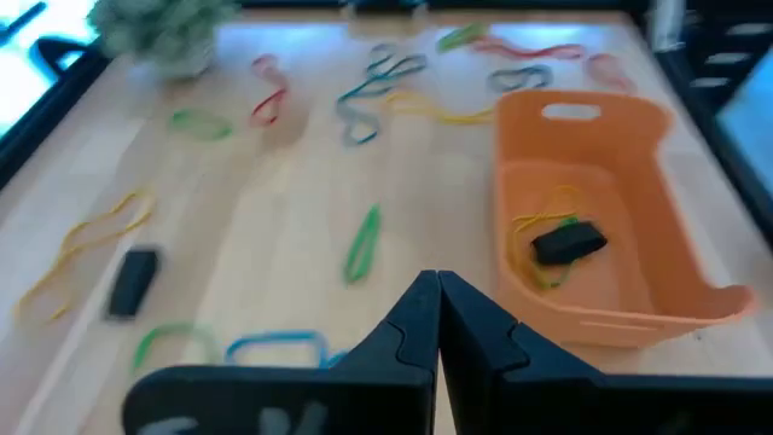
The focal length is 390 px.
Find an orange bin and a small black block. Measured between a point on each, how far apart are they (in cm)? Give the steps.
Orange bin: at (634, 297), depth ≈ 29.3 cm
Small black block: at (573, 241), depth ≈ 30.5 cm
Offset across the image ≈ 5.9 cm
Depth offset = 30.5 - 29.3 = 1.2 cm
Straight-line distance = sqrt(offset across the image^2 + depth offset^2) = sqrt(5.9^2 + 1.2^2) = 6.0 cm
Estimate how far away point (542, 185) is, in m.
0.365
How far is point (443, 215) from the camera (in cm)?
35.1
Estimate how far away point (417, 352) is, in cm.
6.2
